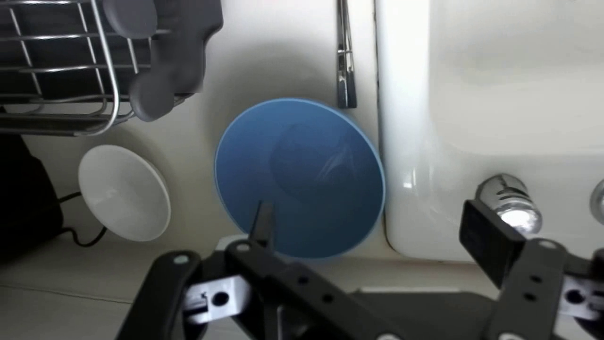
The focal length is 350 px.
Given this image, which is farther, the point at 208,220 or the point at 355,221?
the point at 208,220

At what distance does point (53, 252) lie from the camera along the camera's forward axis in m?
0.55

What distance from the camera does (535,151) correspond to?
317 millimetres

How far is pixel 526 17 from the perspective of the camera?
28.2 cm

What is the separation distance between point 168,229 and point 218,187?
0.595ft

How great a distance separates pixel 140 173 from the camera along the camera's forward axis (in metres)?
0.45

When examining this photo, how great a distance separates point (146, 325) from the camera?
82 mm

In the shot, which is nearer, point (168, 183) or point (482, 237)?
point (482, 237)

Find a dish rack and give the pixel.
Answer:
[101, 70]

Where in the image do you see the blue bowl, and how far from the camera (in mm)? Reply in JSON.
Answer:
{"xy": [306, 170], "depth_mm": 393}

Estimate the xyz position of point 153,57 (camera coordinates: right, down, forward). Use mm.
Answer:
(-137, -105, 317)

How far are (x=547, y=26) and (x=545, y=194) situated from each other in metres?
0.15

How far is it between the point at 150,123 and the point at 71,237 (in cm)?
28.7

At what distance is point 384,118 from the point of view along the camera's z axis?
1.126 feet

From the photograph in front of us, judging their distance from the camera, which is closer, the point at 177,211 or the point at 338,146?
the point at 338,146

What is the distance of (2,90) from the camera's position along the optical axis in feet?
1.31

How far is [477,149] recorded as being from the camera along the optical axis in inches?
13.02

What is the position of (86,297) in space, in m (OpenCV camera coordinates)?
(-0.292, 0.169, 0.465)

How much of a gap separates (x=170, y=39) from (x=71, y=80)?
148 mm

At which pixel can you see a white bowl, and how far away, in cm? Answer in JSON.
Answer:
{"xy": [123, 192], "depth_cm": 47.1}
